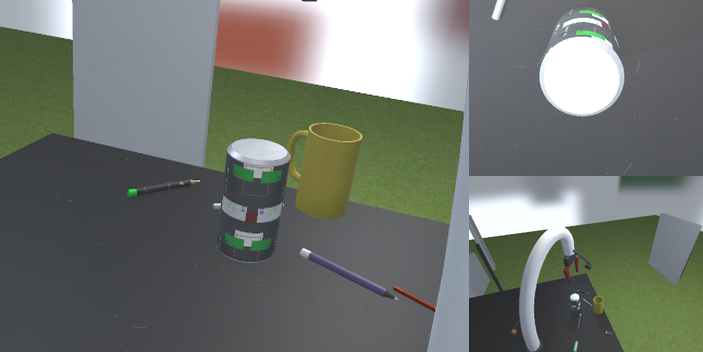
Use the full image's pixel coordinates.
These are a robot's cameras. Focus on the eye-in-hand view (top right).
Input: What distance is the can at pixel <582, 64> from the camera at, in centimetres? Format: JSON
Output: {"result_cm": 28.4}
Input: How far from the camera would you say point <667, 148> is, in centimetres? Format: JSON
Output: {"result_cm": 45.3}
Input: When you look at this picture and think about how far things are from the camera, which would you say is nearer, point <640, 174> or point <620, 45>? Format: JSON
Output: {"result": "point <620, 45>"}
